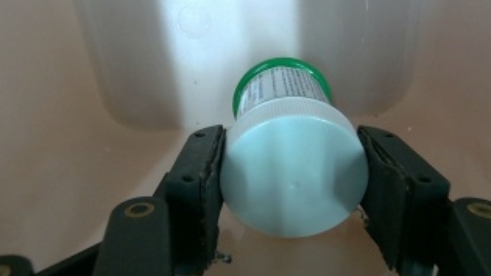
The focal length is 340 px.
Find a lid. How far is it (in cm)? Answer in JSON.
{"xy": [295, 166], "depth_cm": 7.4}
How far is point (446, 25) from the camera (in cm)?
14.7
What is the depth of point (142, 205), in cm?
6.9
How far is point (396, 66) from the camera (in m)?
0.154
